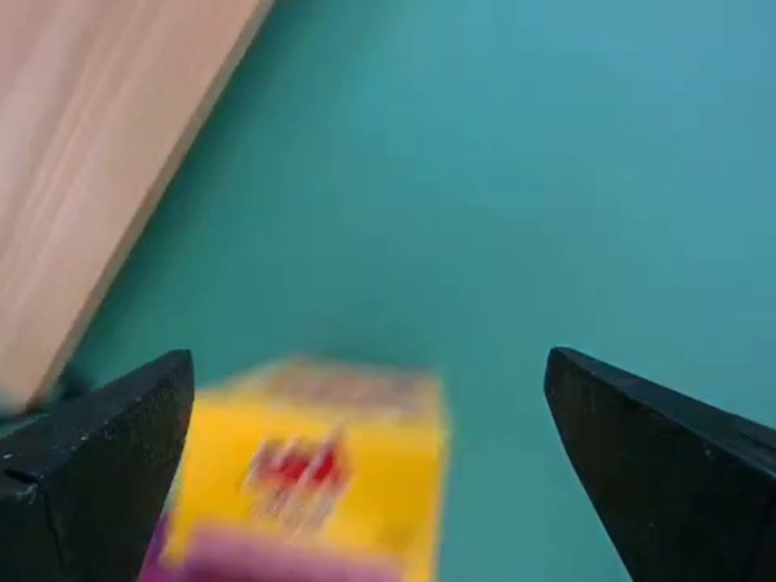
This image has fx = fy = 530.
[request] how far is the hand from the yellow box at 303,469 at the finger tips
Measure in centimetres. Leave out the unit.
[reply] 3.7
